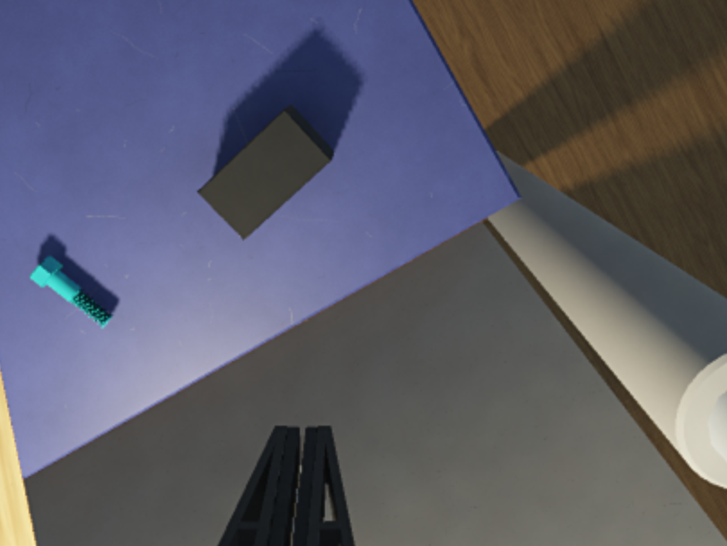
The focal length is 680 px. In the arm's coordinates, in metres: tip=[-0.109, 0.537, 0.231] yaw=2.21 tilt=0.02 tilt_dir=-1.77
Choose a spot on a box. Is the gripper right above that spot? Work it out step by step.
Box: pixel (266, 171)
Going straight down, the gripper lands at: (340, 195)
Offset right in the picture ≈ -0.035 m
Offset up in the picture ≈ 0.020 m
Picture right, in the arm's axes = (cos(yaw), sin(yaw)) = (cos(2.21), sin(2.21)) = (-0.597, 0.803)
Picture up, in the arm's axes = (-sin(yaw), cos(yaw)) = (-0.803, -0.597)
Move = offset right * picture right + offset up * picture up = -0.035 * (-0.597, 0.803) + 0.020 * (-0.803, -0.597) = (0.005, -0.040) m
Target = tip + move = (-0.109, 0.537) + (0.005, -0.040) = (-0.104, 0.497) m
Distance to move = sqrt(0.005^2 + (-0.040)^2) = 0.040 m
Lined up (within 0.02 m)? 0.040 >= 0.02, so no
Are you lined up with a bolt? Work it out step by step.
Bolt: pixel (69, 290)
Going straight down, the gripper lands at: (340, 195)
Offset right in the picture ≈ -0.150 m
Offset up in the picture ≈ -0.048 m
Picture right, in the arm's axes = (cos(yaw), sin(yaw)) = (cos(2.21), sin(2.21)) = (-0.597, 0.803)
Picture up, in the arm's axes = (-sin(yaw), cos(yaw)) = (-0.803, -0.597)
Move = offset right * picture right + offset up * picture up = -0.150 * (-0.597, 0.803) + (-0.048) * (-0.803, -0.597) = (0.128, -0.092) m
Target = tip + move = (-0.109, 0.537) + (0.128, -0.092) = (0.019, 0.445) m
Distance to move = sqrt(0.128^2 + (-0.092)^2) = 0.158 m
Lined up (within 0.02 m)? 0.158 >= 0.02, so no
